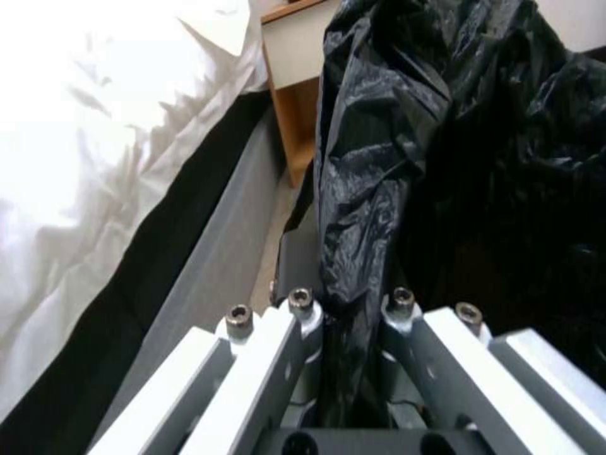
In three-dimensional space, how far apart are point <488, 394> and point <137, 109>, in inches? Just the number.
19.5

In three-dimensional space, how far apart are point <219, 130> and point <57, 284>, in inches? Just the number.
21.5

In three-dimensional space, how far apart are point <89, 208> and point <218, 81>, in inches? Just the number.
15.6

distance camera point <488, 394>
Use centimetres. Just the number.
6.2

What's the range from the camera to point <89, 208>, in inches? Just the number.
13.2

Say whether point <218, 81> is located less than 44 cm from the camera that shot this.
No

